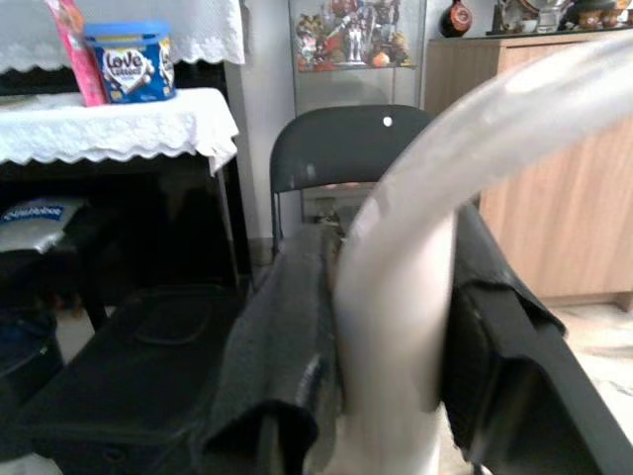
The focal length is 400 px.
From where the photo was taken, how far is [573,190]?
1.220 m

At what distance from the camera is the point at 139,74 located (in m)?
0.936

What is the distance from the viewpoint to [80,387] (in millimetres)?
877

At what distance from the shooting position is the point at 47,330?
0.994 meters

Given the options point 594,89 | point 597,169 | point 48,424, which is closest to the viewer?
point 594,89

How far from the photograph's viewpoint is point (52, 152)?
3.048ft

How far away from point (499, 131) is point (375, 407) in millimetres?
54

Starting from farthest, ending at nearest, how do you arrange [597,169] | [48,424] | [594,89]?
[597,169] → [48,424] → [594,89]

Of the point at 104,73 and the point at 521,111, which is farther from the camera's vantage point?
the point at 104,73

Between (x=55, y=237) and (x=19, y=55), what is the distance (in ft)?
1.699

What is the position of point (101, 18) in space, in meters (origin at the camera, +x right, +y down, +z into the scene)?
(-0.539, -0.540, 1.007)

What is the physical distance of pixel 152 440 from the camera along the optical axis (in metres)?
0.840

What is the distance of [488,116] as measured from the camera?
7.1 centimetres

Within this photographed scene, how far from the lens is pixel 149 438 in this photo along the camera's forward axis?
0.839 meters

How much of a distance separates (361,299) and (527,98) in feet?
0.148

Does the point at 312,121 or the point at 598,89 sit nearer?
the point at 598,89

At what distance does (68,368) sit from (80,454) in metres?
0.185

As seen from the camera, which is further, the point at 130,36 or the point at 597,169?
the point at 597,169

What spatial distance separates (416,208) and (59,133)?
1.059m

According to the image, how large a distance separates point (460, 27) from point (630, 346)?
114.7 cm

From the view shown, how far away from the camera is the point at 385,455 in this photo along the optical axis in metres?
0.079

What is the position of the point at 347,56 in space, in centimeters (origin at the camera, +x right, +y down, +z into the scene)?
(10.0, -54.9, 124.9)

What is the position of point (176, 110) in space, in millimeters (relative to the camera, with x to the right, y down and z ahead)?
(-319, -280, 917)
